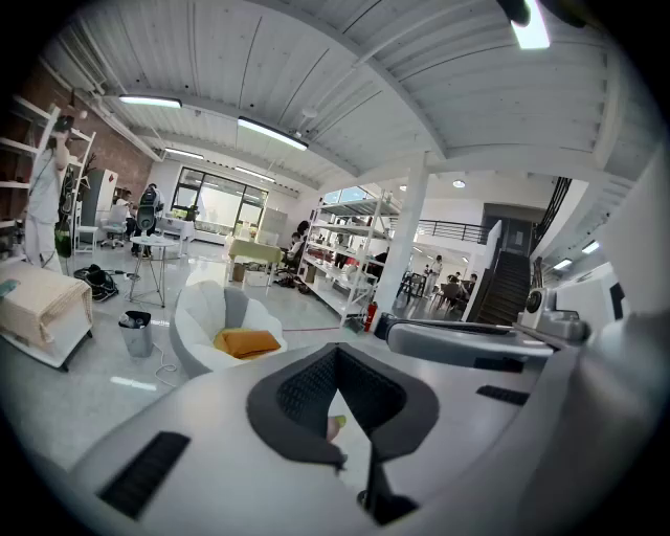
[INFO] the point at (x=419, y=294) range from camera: 493.5 cm
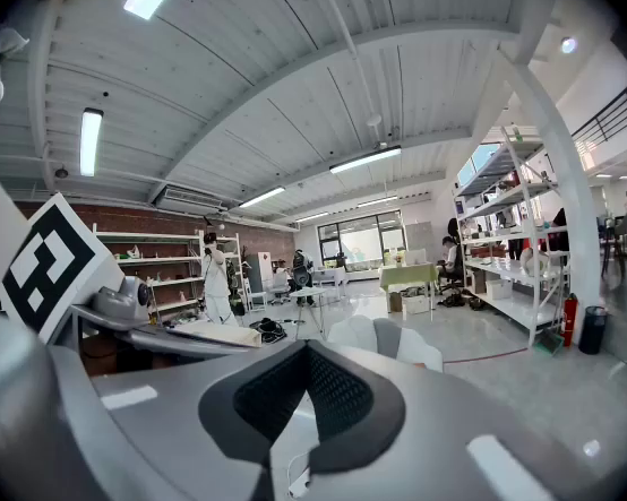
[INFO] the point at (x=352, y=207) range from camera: 508.6 cm
